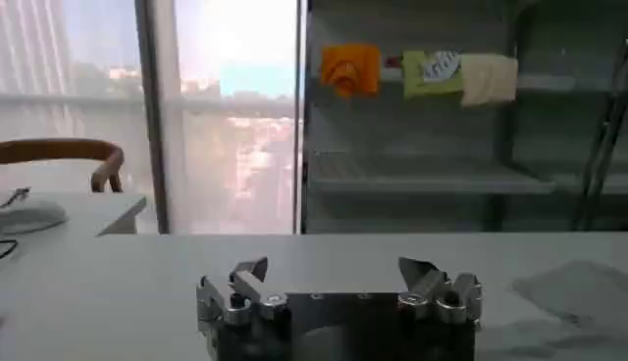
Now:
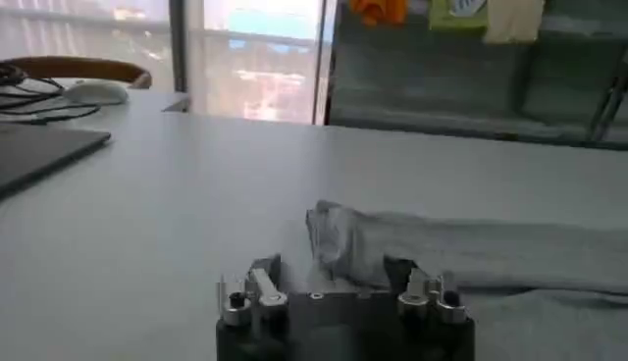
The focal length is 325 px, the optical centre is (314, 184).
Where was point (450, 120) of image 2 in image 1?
[437, 184]
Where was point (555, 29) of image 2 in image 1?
[533, 86]
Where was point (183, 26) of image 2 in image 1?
[157, 101]
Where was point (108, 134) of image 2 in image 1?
out of view
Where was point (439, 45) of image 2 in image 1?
[417, 103]
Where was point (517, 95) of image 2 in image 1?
[503, 147]
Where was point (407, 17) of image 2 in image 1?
[381, 85]
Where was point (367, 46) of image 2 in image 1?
[345, 109]
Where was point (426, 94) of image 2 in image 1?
[410, 152]
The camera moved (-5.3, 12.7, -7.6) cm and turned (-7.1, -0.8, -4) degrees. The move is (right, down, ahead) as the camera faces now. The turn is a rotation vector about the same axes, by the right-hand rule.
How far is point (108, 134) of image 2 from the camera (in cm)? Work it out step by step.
In image 1: out of view, so can't triangulate
Depth by eye ≈ 40.8 cm
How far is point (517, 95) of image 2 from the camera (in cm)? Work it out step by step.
In image 1: (503, 147)
Lens distortion: small
With the camera's turn undone = (503, 147) rotated by (7.1, 0.8, 4) degrees = (517, 119)
Shift in y = 119 − 95 = 24 px
Pixels from centre = 119 − 184 = -65 px
Depth = (focal length × move down − pixels from centre × move ahead) ÷ shift = (325 × 12.7 − (-65) × (-7.6)) ÷ 24 = (4127.5 − 494) ÷ 24 = 3633.5 ÷ 24 = 151.4 cm
